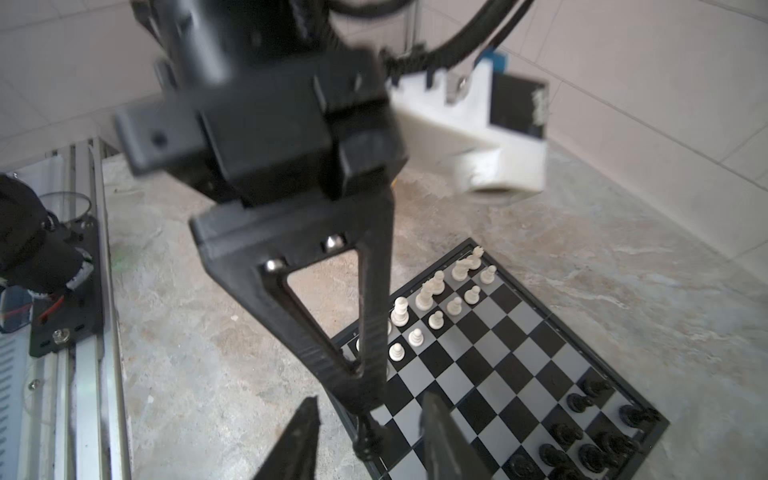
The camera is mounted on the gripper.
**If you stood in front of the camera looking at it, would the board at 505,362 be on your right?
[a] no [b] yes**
a

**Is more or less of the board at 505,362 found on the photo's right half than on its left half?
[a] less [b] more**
b

